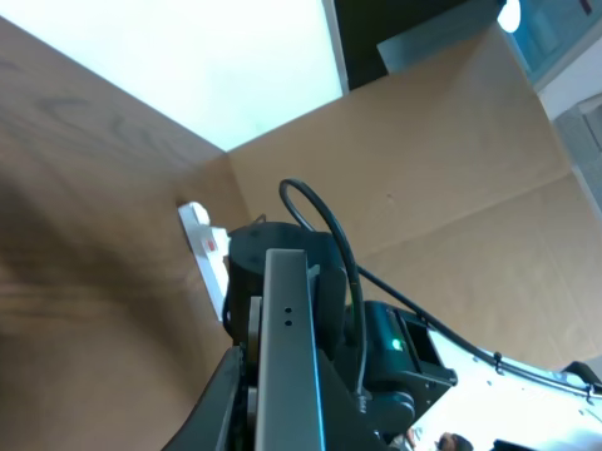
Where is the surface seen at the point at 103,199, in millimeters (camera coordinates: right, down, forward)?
(-250, -33, 506)

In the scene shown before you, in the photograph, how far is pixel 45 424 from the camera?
1.014ft

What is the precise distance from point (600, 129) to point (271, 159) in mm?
2637

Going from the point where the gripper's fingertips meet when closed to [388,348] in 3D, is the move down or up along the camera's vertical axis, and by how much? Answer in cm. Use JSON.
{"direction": "down", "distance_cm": 4.7}

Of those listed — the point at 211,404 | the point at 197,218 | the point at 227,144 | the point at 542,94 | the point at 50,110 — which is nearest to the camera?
the point at 211,404

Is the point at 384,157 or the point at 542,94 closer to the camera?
the point at 384,157

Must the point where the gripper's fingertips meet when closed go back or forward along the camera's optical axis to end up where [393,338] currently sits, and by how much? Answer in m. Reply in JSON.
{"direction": "forward", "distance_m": 0.184}

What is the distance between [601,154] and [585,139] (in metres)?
0.170

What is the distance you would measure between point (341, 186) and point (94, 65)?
2.119 ft

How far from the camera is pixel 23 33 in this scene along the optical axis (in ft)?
1.584

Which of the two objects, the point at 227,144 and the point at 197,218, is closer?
the point at 197,218

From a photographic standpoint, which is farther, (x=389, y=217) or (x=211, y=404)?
(x=389, y=217)

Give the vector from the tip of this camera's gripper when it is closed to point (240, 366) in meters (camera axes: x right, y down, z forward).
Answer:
(-0.009, -0.005, -0.013)

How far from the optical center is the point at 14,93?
0.425 meters

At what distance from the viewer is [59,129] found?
0.475m

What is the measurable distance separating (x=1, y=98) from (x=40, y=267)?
0.606 feet

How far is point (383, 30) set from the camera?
2.948 feet

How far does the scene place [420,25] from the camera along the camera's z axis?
94.7cm

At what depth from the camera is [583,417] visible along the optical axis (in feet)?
1.029

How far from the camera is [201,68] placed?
72.9 centimetres

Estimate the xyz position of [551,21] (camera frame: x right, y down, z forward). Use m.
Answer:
(1.686, -1.376, 2.772)

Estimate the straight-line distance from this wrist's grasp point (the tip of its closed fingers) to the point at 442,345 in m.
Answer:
0.245

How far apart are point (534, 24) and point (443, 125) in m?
2.580

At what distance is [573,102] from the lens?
2.564 meters

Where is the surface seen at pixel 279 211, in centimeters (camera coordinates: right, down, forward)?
(-6.1, -3.9, 111.4)

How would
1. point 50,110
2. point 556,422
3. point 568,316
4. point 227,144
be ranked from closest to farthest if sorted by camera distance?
point 556,422 → point 50,110 → point 568,316 → point 227,144

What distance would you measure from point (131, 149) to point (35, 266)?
314 mm
